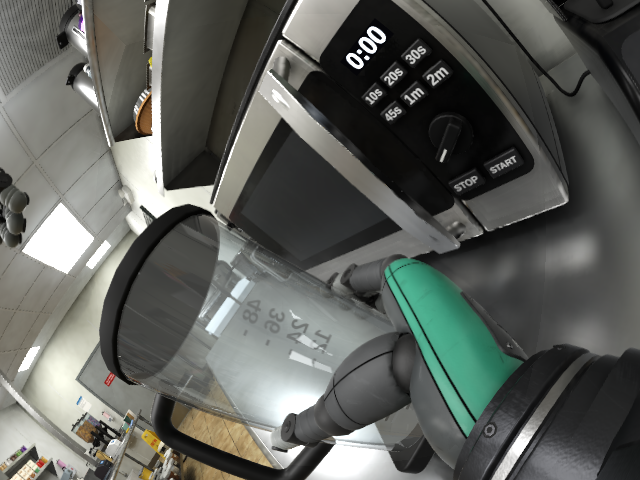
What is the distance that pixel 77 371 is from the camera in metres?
3.507

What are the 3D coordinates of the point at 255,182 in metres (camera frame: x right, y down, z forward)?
(-0.094, -0.083, 0.404)

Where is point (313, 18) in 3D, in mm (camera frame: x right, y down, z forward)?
(-5, -173, 178)

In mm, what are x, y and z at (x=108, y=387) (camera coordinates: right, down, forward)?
(-3803, 2652, 3706)

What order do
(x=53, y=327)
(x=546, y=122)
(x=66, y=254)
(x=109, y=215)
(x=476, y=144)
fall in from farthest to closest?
(x=53, y=327)
(x=109, y=215)
(x=66, y=254)
(x=546, y=122)
(x=476, y=144)

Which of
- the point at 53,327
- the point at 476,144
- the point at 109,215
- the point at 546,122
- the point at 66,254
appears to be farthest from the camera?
the point at 53,327

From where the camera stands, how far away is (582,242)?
0.169 meters

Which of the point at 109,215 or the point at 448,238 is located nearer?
the point at 448,238

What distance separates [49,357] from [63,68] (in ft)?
17.231

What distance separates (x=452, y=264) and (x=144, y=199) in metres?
2.948

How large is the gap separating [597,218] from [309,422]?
0.268 m

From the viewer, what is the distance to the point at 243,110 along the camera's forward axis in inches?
11.88

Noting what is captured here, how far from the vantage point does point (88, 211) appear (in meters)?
2.253

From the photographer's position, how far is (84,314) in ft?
12.721

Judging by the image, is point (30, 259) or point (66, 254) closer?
point (30, 259)

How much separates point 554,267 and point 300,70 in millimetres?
279

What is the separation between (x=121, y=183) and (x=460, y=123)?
10.956ft

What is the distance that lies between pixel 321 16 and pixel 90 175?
8.928 feet

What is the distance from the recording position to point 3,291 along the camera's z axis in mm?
1348

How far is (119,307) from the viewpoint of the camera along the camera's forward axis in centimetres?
11.9

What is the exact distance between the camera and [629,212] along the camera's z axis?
0.133 m

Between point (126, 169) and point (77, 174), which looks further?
point (126, 169)

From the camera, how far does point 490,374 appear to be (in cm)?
6.3
